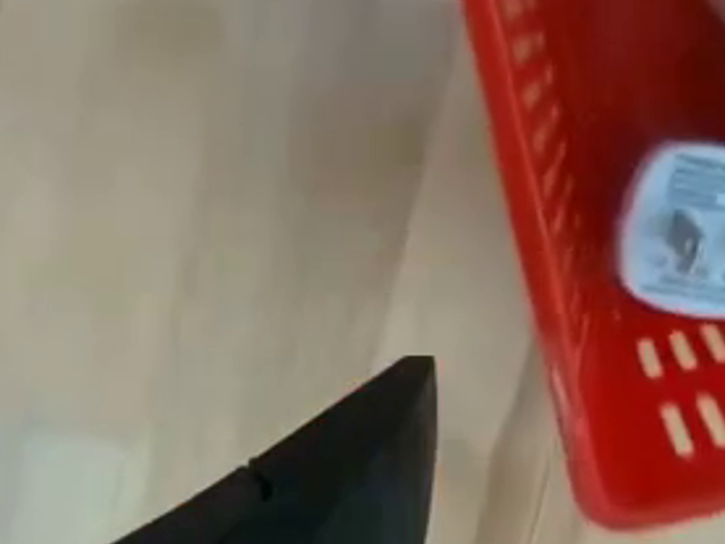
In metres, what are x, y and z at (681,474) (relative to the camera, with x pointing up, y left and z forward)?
(-0.035, -0.055, 0.140)

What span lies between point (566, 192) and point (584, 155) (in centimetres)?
1.8

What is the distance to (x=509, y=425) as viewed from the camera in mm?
196

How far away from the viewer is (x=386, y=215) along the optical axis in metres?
0.18

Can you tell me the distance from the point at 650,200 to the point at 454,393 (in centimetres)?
7.2

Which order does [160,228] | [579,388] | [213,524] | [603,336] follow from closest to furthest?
[213,524] → [579,388] → [603,336] → [160,228]

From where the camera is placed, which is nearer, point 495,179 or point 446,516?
point 495,179

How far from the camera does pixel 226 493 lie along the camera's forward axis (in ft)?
0.24

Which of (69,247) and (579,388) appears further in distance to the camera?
(69,247)

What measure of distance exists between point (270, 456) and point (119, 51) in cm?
12.3

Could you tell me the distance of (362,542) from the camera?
3.05 inches

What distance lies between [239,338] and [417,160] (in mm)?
56

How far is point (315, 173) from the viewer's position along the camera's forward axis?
7.24 inches

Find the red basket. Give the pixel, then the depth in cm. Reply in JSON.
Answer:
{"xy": [603, 459], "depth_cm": 13.8}

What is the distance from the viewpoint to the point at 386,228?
18.6 cm

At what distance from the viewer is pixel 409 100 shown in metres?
0.18

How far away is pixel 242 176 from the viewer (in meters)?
0.19

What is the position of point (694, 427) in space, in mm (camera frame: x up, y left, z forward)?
(-28, -60, 147)
